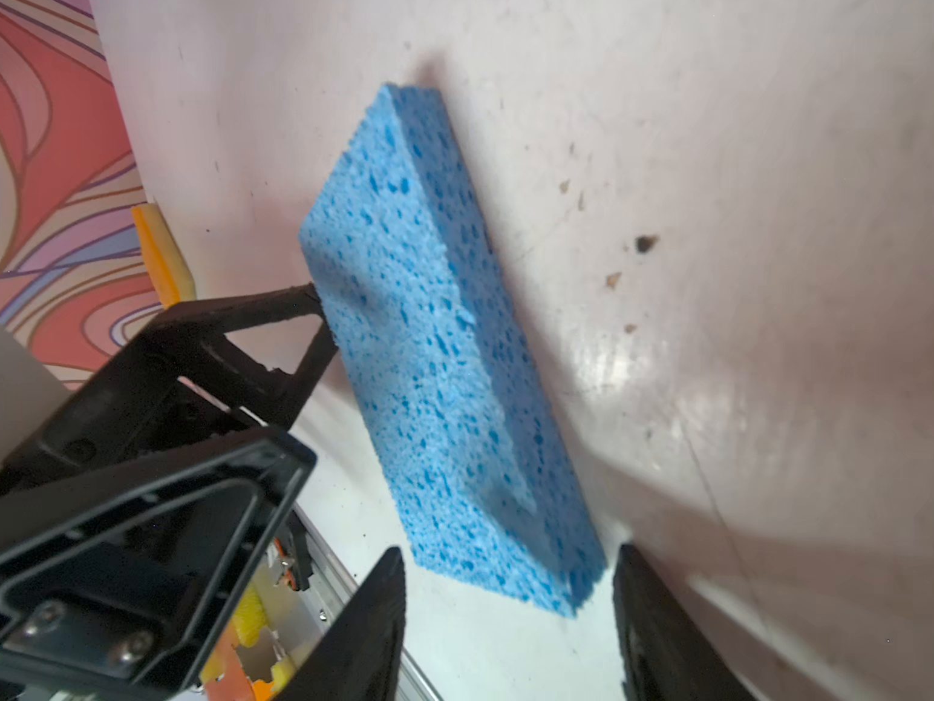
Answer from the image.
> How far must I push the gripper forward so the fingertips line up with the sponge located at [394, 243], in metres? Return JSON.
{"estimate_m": 0.039}
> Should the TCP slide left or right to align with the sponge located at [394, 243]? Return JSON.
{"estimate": "left"}
